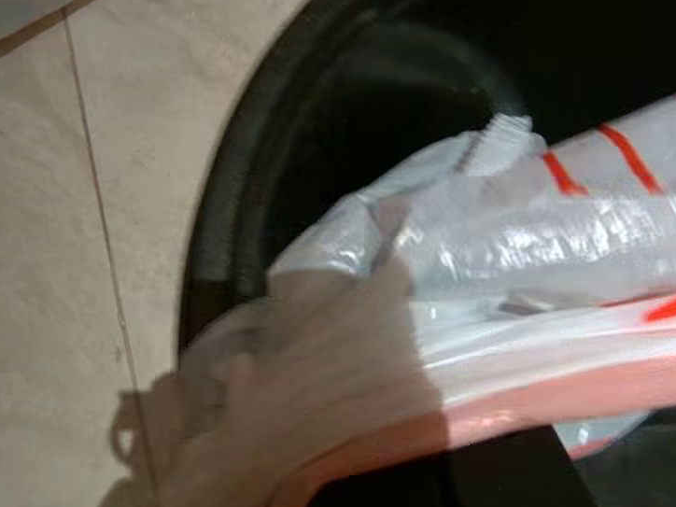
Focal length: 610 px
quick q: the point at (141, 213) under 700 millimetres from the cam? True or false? True.
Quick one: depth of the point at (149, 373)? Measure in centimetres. The point at (149, 373) sits about 43.5 centimetres away.
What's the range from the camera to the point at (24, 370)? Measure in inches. I'd say 16.8 inches.
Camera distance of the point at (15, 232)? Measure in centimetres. I'd estimate 44.9 centimetres.
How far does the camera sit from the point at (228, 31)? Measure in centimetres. The camera is 50.9 centimetres from the point at (228, 31).
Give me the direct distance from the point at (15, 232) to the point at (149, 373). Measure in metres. Close to 0.145 metres.
